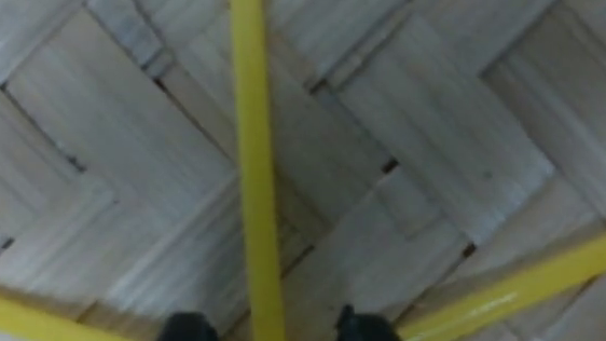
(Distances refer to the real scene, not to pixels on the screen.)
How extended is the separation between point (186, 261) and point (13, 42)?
3.8 cm

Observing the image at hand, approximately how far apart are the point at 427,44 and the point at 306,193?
0.03 meters

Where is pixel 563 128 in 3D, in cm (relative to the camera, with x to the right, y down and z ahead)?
(3.6, -0.6, 13.6)

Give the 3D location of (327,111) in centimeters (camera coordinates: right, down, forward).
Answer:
(0.3, -0.8, 13.4)

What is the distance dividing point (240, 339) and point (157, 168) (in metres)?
0.03

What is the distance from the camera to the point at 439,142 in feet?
0.44

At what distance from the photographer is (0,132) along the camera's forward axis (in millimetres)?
130

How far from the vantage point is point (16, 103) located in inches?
5.14

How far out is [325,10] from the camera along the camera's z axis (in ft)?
0.44

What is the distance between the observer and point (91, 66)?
0.13 meters

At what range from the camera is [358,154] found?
0.440 ft

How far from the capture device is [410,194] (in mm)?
134

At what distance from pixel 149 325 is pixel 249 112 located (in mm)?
32

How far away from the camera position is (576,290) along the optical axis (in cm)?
13.7

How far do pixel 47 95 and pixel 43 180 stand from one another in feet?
0.04

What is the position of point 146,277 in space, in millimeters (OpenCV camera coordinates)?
(-21, 15, 132)

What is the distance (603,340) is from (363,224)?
0.04 meters

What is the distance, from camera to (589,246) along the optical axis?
0.446ft
